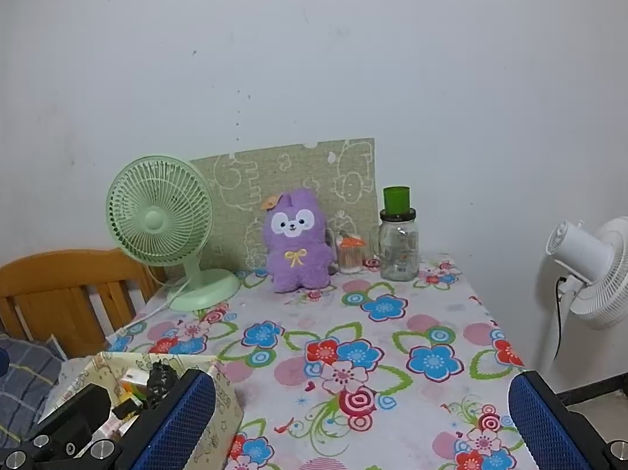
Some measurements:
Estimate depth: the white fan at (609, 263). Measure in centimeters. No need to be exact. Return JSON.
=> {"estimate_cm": 67}
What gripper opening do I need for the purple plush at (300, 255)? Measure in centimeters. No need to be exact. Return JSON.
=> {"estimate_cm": 12}
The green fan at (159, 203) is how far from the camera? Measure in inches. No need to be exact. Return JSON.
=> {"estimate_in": 21}
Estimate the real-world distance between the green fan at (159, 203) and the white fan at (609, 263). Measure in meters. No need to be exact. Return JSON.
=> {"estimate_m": 0.94}
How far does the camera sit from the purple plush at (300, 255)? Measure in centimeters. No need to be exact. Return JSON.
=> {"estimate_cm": 70}
